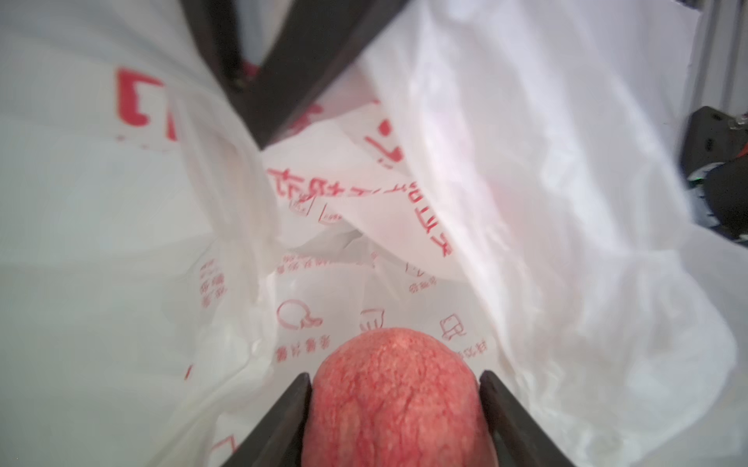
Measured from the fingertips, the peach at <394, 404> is 2.5 centimeters away.
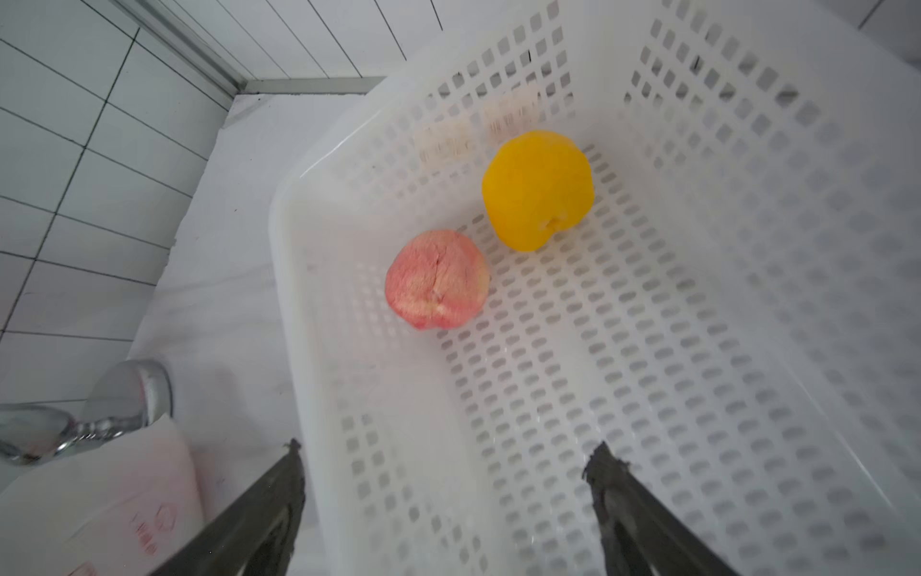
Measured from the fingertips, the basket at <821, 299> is 23.1 centimeters away.
